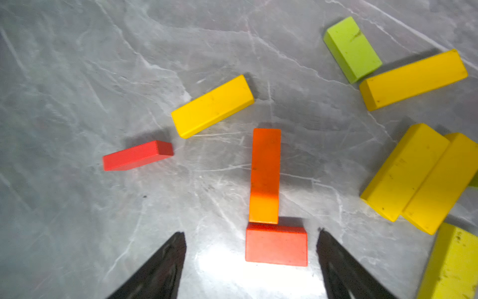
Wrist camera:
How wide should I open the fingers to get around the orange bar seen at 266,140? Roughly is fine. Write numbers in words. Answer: one inch
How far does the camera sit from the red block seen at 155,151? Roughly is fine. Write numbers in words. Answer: seven inches
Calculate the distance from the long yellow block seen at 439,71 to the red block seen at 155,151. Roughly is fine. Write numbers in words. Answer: twelve inches
